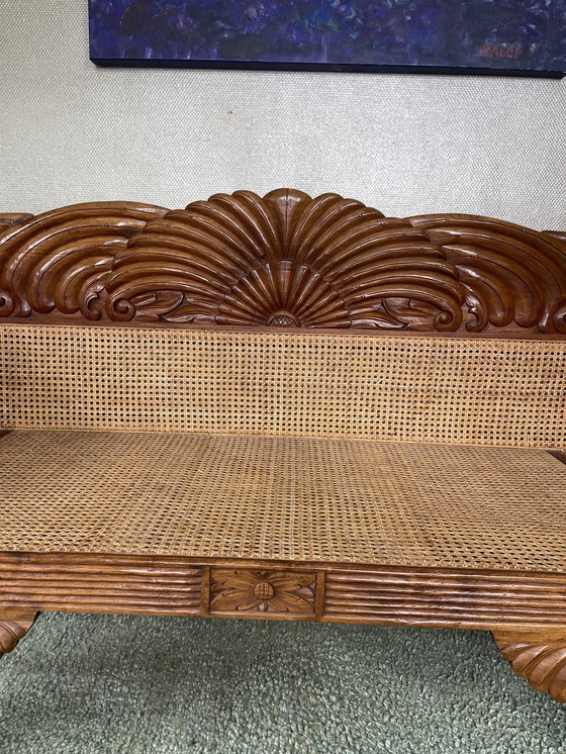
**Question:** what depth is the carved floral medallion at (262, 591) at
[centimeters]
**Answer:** 137.9 centimeters

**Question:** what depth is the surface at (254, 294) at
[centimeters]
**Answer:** 183.8 centimeters

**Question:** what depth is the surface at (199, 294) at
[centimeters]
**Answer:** 183.9 centimeters

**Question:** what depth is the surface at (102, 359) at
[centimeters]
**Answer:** 184.8 centimeters

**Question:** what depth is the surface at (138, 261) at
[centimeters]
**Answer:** 180.7 centimeters

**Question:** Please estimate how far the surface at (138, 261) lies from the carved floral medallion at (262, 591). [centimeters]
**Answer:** 78.3 centimeters

